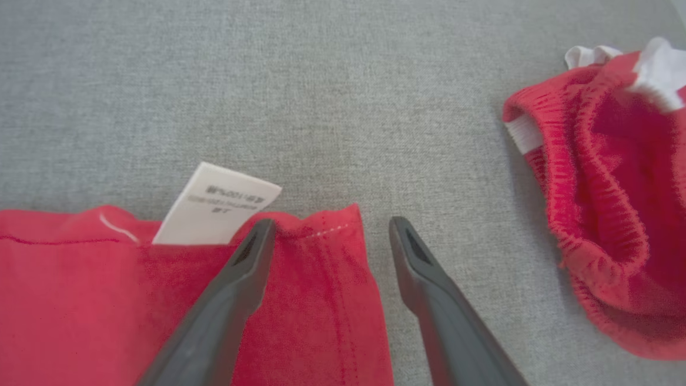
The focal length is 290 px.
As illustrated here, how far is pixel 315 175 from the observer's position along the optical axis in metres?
0.108

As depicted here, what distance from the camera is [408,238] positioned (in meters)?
0.085

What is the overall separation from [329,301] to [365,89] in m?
0.084

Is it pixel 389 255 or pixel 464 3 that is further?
pixel 464 3

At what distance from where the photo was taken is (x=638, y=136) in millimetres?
104

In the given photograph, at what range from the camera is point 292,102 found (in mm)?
112

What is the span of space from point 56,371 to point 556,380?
178 mm

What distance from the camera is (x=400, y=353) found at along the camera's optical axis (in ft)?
0.334

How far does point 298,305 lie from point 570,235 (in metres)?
0.098

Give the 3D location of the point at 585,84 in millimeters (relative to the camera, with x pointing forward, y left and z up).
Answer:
(112, -96, 43)

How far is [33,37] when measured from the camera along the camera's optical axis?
10.3 centimetres

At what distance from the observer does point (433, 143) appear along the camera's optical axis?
0.398 feet

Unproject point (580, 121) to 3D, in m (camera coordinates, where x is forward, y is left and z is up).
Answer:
(0.103, -0.085, 0.026)

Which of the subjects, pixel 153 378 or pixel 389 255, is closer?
pixel 153 378

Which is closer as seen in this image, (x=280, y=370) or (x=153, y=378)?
(x=153, y=378)

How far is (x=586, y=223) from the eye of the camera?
0.107m

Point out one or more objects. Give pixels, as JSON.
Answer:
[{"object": "white label", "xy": [217, 205]}]

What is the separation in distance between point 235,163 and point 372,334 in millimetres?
78
